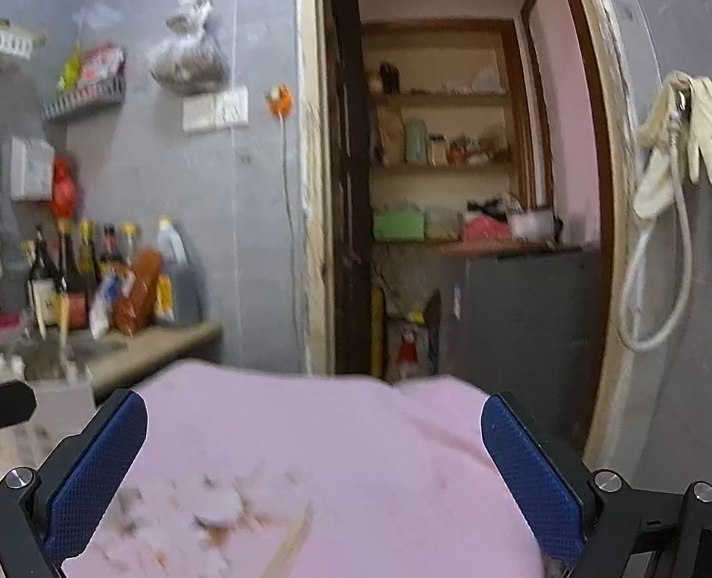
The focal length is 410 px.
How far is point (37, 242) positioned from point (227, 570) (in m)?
0.938

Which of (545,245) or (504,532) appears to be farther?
(545,245)

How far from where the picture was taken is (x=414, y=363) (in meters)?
1.809

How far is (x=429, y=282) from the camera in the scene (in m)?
2.143

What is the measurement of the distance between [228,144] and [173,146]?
6.07 inches

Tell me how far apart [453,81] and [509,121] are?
37.2cm

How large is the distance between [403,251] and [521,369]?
1.104 metres

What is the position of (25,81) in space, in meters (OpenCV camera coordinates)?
(-0.885, -0.572, 0.714)

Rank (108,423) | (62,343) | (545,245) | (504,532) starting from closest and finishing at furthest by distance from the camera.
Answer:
(108,423) → (504,532) → (62,343) → (545,245)

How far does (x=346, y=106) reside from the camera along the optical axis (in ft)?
5.185

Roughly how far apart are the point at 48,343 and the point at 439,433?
0.826 meters

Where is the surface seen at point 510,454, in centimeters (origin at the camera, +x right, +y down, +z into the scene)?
(4.0, 4.2, 9.1)

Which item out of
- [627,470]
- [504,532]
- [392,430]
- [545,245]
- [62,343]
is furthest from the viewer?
[545,245]

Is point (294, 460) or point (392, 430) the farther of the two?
point (392, 430)

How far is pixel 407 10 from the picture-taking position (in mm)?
1807

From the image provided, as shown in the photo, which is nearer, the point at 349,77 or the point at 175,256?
the point at 175,256

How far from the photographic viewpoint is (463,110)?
1.989m

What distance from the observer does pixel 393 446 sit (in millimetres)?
388

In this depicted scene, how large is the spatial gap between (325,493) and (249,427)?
145 mm

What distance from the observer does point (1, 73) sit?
2.053ft

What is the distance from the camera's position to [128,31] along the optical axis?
83.6 cm

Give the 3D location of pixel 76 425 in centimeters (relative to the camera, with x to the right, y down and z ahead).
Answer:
(-19.3, 10.0, 22.4)

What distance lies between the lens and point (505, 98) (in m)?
1.864
